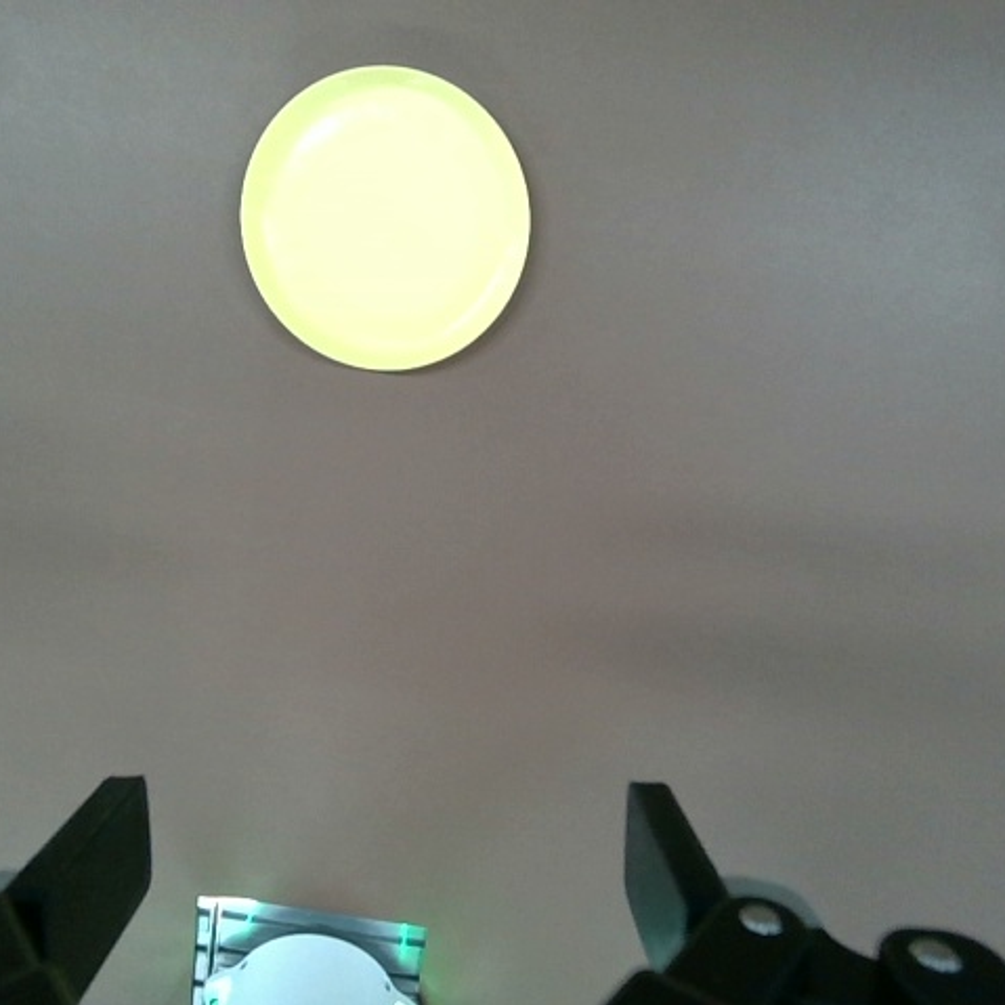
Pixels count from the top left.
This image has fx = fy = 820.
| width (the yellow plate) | 0.19 m |
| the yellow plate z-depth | 0.53 m |
